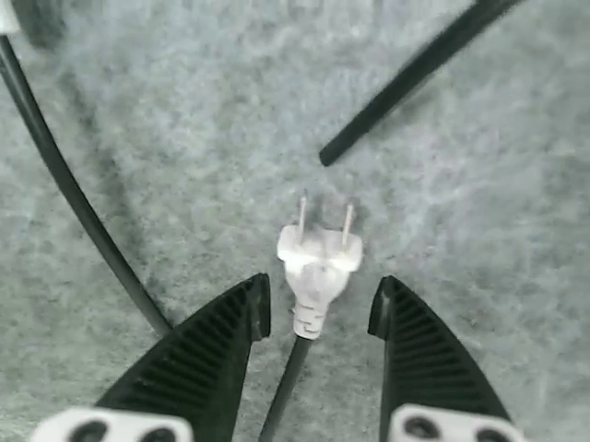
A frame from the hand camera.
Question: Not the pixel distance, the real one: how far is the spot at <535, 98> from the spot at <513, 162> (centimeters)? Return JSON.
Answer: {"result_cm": 2}

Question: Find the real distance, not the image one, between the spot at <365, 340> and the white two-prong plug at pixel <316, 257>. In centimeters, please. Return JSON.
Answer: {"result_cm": 4}

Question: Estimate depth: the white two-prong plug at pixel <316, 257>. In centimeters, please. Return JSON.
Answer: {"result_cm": 13}

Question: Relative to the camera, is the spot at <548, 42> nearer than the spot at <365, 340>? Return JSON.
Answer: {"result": true}

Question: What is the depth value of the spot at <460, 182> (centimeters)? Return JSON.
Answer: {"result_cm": 12}

